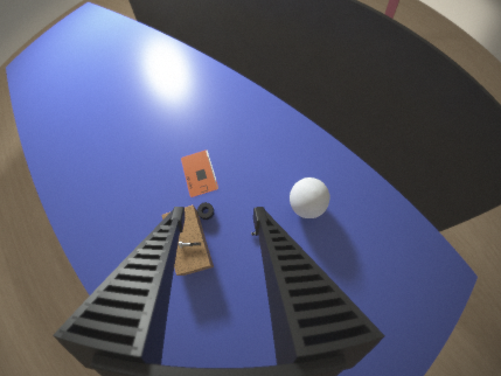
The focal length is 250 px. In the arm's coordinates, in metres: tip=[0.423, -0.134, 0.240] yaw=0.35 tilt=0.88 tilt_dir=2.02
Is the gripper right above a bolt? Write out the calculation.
Bolt: pixel (188, 244)
Going straight down, the gripper lands at: (236, 252)
Offset right in the image: about -0.070 m
Offset up in the image: about 0.007 m
Image right, in the arm's axes = (cos(yaw), sin(yaw)) = (cos(0.35), sin(0.35)) = (0.939, 0.343)
Image up, in the arm's axes = (-sin(yaw), cos(yaw)) = (-0.343, 0.939)
Move = offset right * image right + offset up * image up = -0.070 * (0.939, 0.343) + 0.007 * (-0.343, 0.939) = (-0.068, -0.017) m
New position = tip + move = (0.423, -0.134) + (-0.068, -0.017) = (0.355, -0.151) m
Distance to move = sqrt((-0.068)^2 + (-0.017)^2) = 0.070 m
Lined up (within 0.02 m)? 0.070 >= 0.02, so no
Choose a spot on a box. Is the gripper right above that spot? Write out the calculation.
Box: pixel (192, 253)
Going straight down, the gripper lands at: (236, 252)
Offset right in the image: about -0.066 m
Offset up in the image: about -0.006 m
Image right, in the arm's axes = (cos(yaw), sin(yaw)) = (cos(0.35), sin(0.35)) = (0.939, 0.343)
Image up, in the arm's axes = (-sin(yaw), cos(yaw)) = (-0.343, 0.939)
Move = offset right * image right + offset up * image up = -0.066 * (0.939, 0.343) + (-0.006) * (-0.343, 0.939) = (-0.060, -0.028) m
New position = tip + move = (0.423, -0.134) + (-0.060, -0.028) = (0.363, -0.162) m
Distance to move = sqrt((-0.060)^2 + (-0.028)^2) = 0.066 m
Lined up (within 0.02 m)? 0.066 >= 0.02, so no
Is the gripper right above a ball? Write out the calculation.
Ball: pixel (310, 197)
Going straight down, the gripper lands at: (236, 252)
Offset right in the image: about 0.115 m
Offset up in the image: about 0.069 m
Image right, in the arm's axes = (cos(yaw), sin(yaw)) = (cos(0.35), sin(0.35)) = (0.939, 0.343)
Image up, in the arm's axes = (-sin(yaw), cos(yaw)) = (-0.343, 0.939)
Move = offset right * image right + offset up * image up = 0.115 * (0.939, 0.343) + 0.069 * (-0.343, 0.939) = (0.084, 0.104) m
New position = tip + move = (0.423, -0.134) + (0.084, 0.104) = (0.507, -0.030) m
Distance to move = sqrt(0.084^2 + 0.104^2) = 0.134 m
Lined up (within 0.02 m)? 0.134 >= 0.02, so no
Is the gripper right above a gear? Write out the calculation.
Gear: pixel (206, 207)
Going straight down, the gripper lands at: (236, 252)
Offset right in the image: about -0.051 m
Offset up in the image: about 0.077 m
Image right, in the arm's axes = (cos(yaw), sin(yaw)) = (cos(0.35), sin(0.35)) = (0.939, 0.343)
Image up, in the arm's axes = (-sin(yaw), cos(yaw)) = (-0.343, 0.939)
Move = offset right * image right + offset up * image up = -0.051 * (0.939, 0.343) + 0.077 * (-0.343, 0.939) = (-0.074, 0.055) m
New position = tip + move = (0.423, -0.134) + (-0.074, 0.055) = (0.349, -0.079) m
Distance to move = sqrt((-0.074)^2 + 0.055^2) = 0.092 m
Lined up (within 0.02 m)? 0.092 >= 0.02, so no
